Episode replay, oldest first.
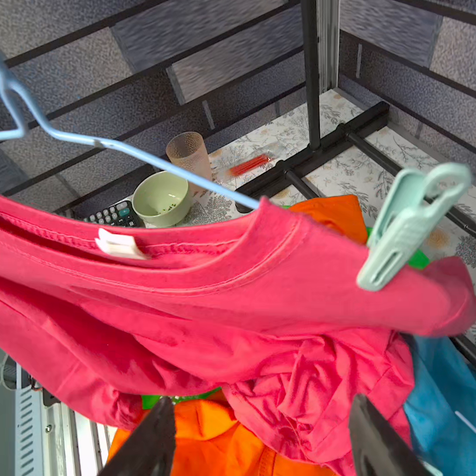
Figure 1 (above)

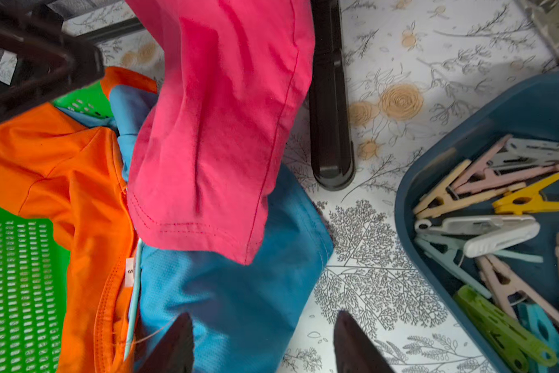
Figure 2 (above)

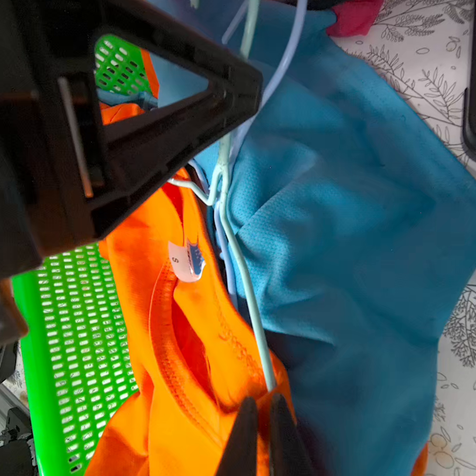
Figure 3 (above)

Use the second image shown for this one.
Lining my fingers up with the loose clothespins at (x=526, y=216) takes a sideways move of 0.200 metres right.
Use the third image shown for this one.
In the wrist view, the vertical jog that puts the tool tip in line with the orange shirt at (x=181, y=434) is 0.070 metres down.
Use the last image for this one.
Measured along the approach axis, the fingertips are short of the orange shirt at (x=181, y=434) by 0.037 metres.
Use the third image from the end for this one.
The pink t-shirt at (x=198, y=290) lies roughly 0.099 metres from the fingertips.
